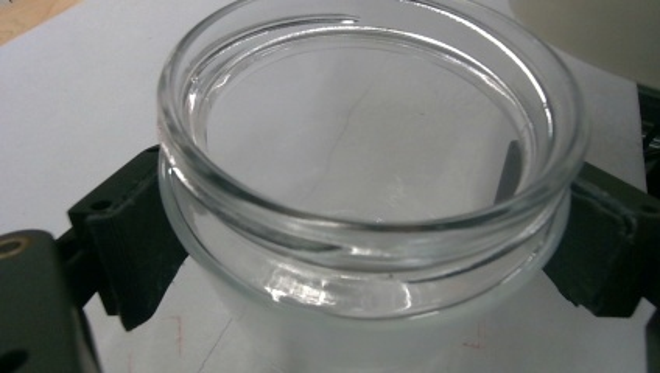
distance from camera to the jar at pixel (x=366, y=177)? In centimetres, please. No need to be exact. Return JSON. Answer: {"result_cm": 19}
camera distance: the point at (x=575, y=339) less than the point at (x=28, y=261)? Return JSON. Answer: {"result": false}
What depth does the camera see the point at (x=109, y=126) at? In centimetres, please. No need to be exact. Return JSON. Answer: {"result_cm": 24}
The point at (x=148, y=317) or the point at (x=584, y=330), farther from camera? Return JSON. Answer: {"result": "point at (x=584, y=330)"}
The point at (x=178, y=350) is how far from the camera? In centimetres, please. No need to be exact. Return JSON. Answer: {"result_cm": 16}
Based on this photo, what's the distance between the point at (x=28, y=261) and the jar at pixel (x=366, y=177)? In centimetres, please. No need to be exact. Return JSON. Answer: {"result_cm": 15}
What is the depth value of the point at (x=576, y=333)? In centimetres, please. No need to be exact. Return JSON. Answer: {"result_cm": 17}
